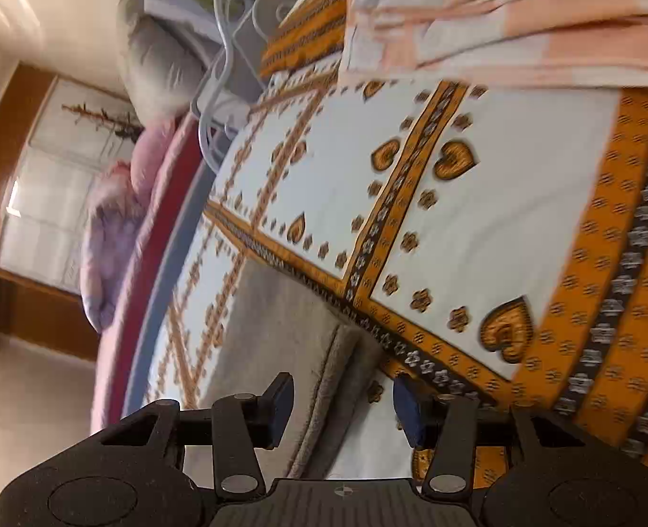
nearer of the spot at <90, 179> and the spot at <439, 311> - The spot at <439, 311>
nearer of the spot at <620, 302> and the spot at <499, 267> - The spot at <620, 302>
nearer of the spot at <358, 366> and the spot at <139, 272> - The spot at <358, 366>
